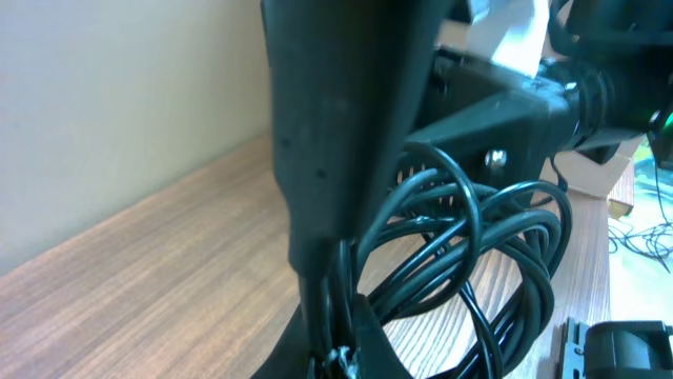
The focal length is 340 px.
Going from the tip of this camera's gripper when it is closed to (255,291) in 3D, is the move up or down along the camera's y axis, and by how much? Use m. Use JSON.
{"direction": "down", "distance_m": 0.119}

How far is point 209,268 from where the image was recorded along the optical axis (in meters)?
0.55

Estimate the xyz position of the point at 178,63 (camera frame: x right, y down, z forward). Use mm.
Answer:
(-308, -245, 656)

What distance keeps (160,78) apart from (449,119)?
2.130 ft

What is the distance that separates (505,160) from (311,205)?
110 millimetres

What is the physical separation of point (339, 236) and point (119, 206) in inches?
28.66

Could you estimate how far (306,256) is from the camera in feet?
0.23

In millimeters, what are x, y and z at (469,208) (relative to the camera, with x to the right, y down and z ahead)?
(47, 7, 120)

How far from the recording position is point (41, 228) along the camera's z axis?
0.56 m

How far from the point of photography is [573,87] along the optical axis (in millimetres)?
186

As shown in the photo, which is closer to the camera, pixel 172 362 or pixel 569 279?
pixel 172 362

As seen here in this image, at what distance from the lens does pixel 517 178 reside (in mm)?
143

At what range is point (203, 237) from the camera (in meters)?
0.60

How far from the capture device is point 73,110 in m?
0.54

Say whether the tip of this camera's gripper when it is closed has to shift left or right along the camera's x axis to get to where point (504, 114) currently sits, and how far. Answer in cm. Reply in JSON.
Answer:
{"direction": "right", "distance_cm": 6.7}

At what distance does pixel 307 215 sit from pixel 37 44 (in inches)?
24.21

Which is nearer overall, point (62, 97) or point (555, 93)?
point (555, 93)

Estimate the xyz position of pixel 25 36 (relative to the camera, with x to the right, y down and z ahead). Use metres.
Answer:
(-0.422, -0.208, 0.457)

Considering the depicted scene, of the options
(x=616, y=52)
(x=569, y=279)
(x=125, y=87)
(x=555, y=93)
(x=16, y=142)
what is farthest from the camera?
(x=125, y=87)

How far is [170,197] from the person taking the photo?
27.07 inches

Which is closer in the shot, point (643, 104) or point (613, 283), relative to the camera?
point (643, 104)

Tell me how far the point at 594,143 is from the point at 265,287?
44.9 centimetres

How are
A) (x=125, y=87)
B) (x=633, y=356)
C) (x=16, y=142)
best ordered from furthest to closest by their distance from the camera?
1. (x=125, y=87)
2. (x=16, y=142)
3. (x=633, y=356)

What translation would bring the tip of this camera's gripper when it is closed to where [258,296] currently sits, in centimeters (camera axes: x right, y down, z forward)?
(-11.7, 12.5, 41.3)

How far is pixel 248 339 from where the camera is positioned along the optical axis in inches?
17.84

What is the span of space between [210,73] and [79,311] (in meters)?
0.50

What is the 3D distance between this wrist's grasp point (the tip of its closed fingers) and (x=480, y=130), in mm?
90
